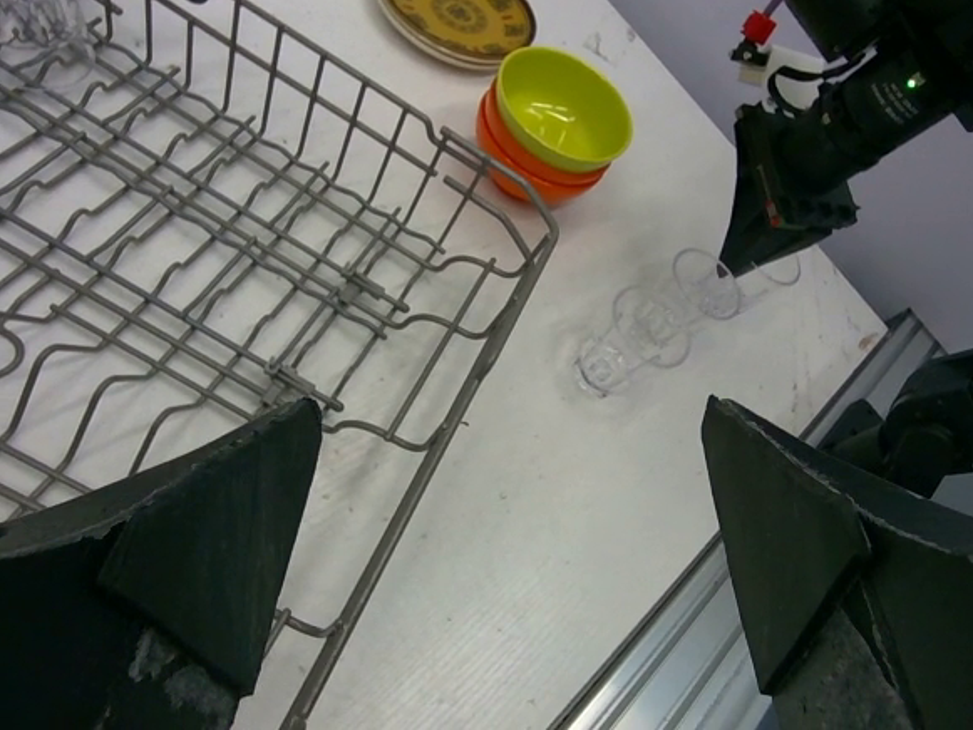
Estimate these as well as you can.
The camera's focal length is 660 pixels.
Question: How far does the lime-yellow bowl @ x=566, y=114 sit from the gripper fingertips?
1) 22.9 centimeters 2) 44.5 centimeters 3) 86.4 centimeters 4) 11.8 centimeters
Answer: 2

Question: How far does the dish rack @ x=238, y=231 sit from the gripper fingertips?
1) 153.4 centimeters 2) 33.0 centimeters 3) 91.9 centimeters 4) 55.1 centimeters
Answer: 2

